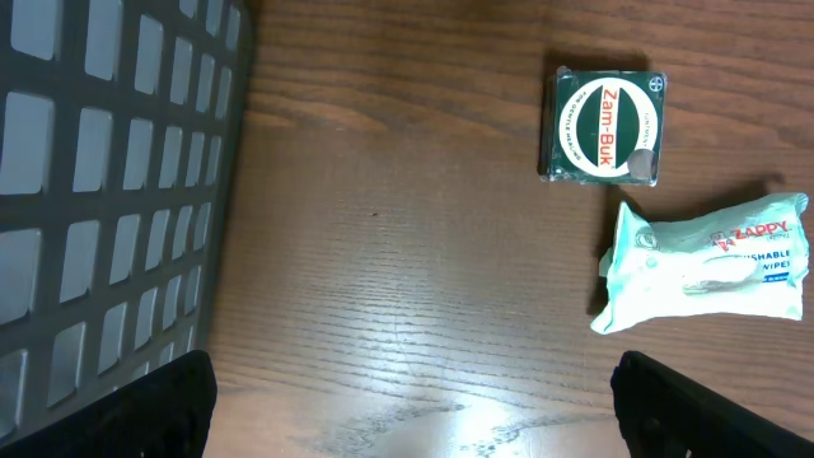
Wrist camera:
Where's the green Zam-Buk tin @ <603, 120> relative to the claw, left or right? Right.
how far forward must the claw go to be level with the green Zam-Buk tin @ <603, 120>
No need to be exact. 17 cm.
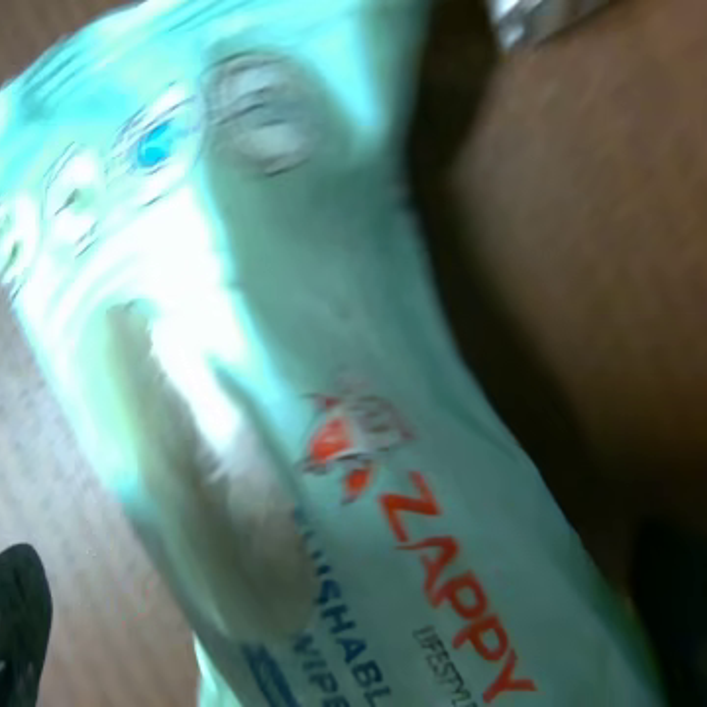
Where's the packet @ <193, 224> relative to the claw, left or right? Left.
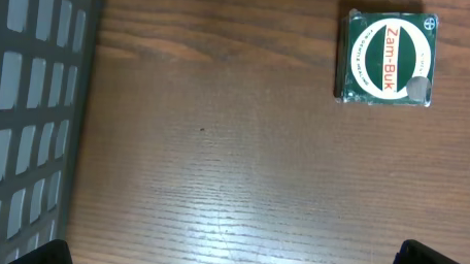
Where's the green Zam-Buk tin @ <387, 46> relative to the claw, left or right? Right.
